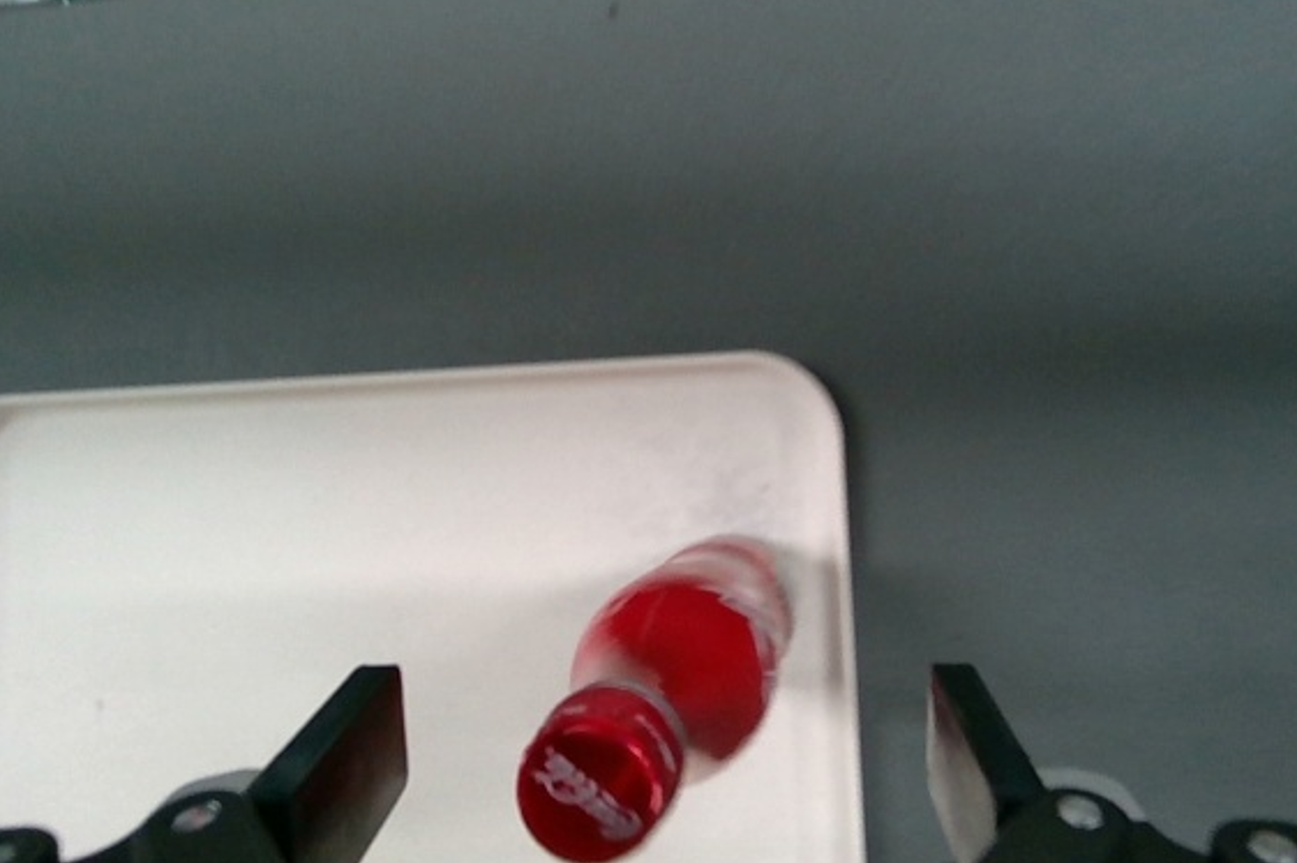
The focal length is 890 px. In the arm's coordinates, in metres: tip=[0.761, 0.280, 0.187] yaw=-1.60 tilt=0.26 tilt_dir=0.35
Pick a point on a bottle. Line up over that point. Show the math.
Bottle: pixel (661, 769)
Going straight down, the gripper lands at: (702, 618)
Error right in the picture ≈ -0.001 m
Error up in the picture ≈ -0.020 m
Picture right, in the arm's axes = (cos(yaw), sin(yaw)) = (cos(-1.60), sin(-1.60)) = (-0.029, -1.000)
Picture up, in the arm's axes = (-sin(yaw), cos(yaw)) = (1.000, -0.029)
Move = error right × picture right + error up × picture up = -0.001 × (-0.029, -1.000) + (-0.020) × (1.000, -0.029) = (-0.020, 0.002) m
New position = tip + move = (0.761, 0.280) + (-0.020, 0.002) = (0.741, 0.282) m
Distance to move = √((-0.020)² + 0.002²) = 0.02010 m
Lined up already (within 0.02 m)? 0.02010 ≥ 0.02, so no
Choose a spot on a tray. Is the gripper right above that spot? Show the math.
Tray: pixel (312, 541)
Going straight down, the gripper lands at: (702, 618)
Error right in the picture ≈ -0.171 m
Error up in the picture ≈ 0.012 m
Picture right, in the arm's axes = (cos(yaw), sin(yaw)) = (cos(-1.60), sin(-1.60)) = (-0.029, -1.000)
Picture up, in the arm's axes = (-sin(yaw), cos(yaw)) = (1.000, -0.029)
Move = error right × picture right + error up × picture up = -0.171 × (-0.029, -1.000) + 0.012 × (1.000, -0.029) = (0.017, 0.171) m
New position = tip + move = (0.761, 0.280) + (0.017, 0.171) = (0.778, 0.451) m
Distance to move = √(0.017² + 0.171²) = 0.172 m
Lined up (within 0.02 m)? 0.172 ≥ 0.02, so no
